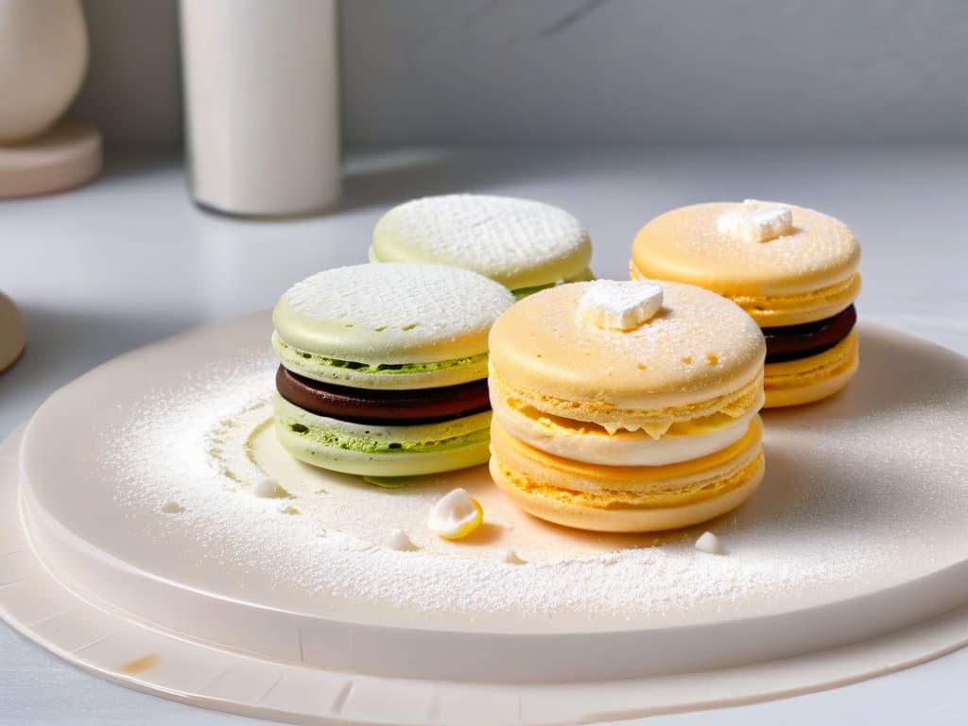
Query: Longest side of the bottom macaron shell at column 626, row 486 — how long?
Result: 4.4 centimetres
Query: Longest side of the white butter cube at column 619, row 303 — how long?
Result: 1.5 centimetres
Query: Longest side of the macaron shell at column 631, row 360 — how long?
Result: 4.6 centimetres
